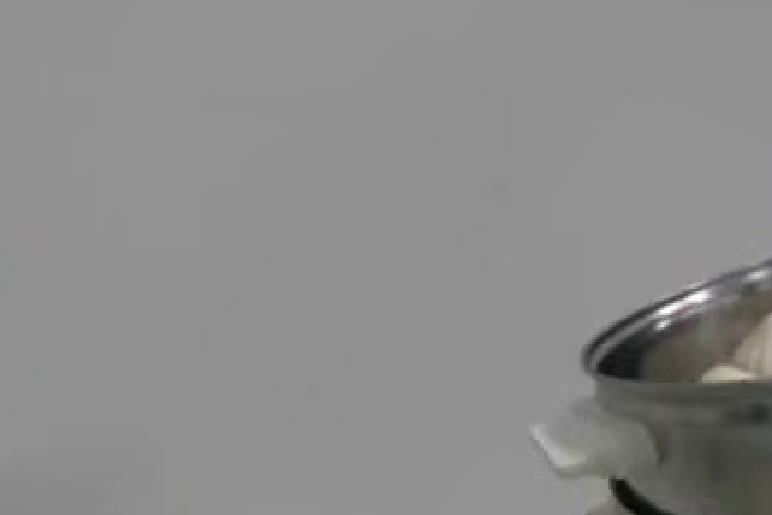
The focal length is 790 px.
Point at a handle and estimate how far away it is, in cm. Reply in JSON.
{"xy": [592, 444], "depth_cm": 36.7}
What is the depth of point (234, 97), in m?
0.650
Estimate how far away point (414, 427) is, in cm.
69.8
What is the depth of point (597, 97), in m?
0.663
